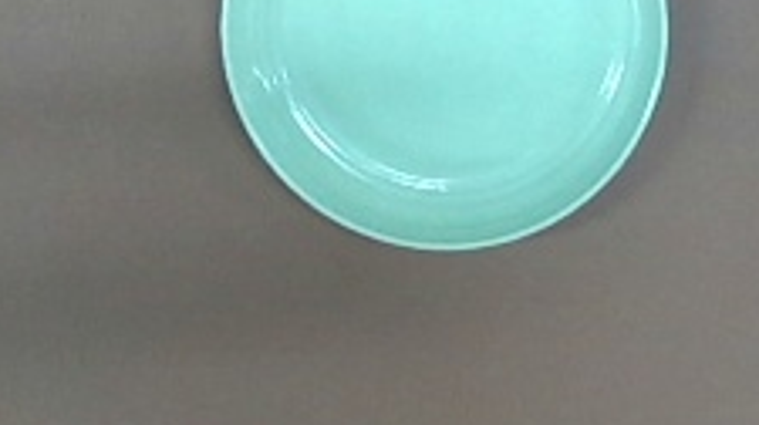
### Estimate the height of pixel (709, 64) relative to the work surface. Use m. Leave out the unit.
0.00

